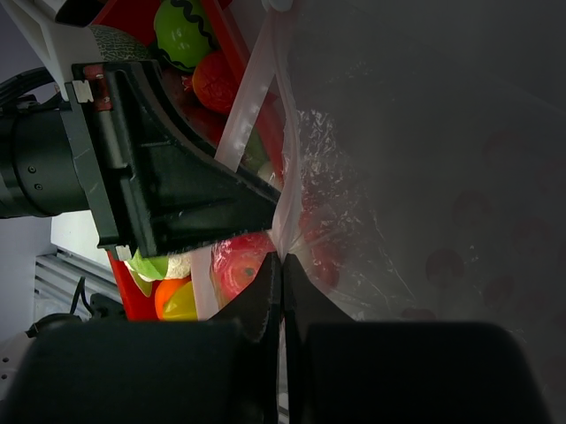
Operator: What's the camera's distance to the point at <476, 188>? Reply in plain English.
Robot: The camera is 31.0cm from the point at <476, 188>.
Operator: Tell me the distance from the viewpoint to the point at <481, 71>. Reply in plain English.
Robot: Somewhere near 30.0cm.
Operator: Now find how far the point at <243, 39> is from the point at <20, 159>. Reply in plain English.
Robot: Straight line: 32.4cm.
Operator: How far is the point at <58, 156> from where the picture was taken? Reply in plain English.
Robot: About 16.9cm from the camera.
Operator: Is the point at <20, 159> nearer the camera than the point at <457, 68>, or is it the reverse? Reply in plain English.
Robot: The point at <20, 159> is in front.
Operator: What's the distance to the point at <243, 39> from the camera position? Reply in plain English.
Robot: I'd say 42.1cm.
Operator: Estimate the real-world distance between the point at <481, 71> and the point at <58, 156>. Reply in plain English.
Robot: roughly 32.8cm
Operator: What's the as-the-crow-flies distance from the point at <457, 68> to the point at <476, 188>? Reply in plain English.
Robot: My estimate is 10.9cm.
